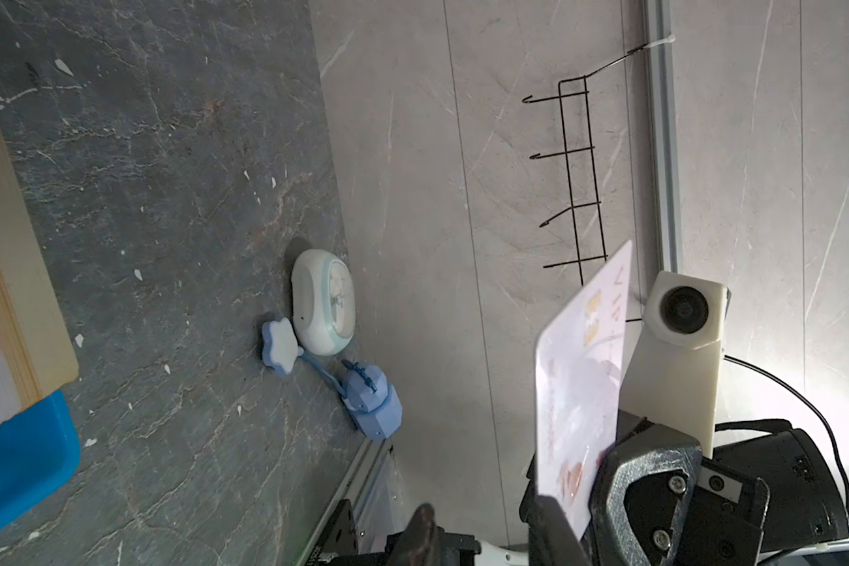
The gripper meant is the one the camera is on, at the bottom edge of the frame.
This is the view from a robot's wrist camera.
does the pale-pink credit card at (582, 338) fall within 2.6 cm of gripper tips no
